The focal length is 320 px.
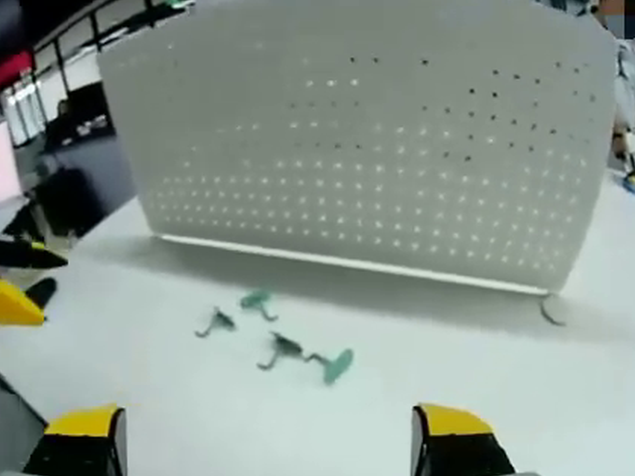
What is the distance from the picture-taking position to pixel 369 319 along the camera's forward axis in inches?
15.05

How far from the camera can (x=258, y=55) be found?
330mm

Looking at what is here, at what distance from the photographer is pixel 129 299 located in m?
0.43

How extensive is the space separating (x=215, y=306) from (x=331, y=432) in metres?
0.23

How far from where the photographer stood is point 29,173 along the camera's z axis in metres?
2.50

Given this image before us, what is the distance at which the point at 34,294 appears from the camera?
1.313 feet

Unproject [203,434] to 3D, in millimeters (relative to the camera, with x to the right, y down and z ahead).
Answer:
(-106, 193, 258)

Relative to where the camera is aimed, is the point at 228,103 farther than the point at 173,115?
No

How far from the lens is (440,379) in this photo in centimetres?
30.2

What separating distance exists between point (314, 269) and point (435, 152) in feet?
0.77

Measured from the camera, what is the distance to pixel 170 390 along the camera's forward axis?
299 millimetres

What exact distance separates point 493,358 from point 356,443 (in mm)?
187

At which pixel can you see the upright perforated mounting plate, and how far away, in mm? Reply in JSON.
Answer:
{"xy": [384, 143], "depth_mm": 355}

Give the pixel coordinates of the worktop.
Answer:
[626, 446]

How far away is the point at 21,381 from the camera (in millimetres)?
277

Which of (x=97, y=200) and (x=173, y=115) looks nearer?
(x=173, y=115)

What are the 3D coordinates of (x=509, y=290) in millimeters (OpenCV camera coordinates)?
(282, 69, 402)

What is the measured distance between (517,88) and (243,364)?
0.43m

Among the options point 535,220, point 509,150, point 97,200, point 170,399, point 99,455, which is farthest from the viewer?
point 97,200
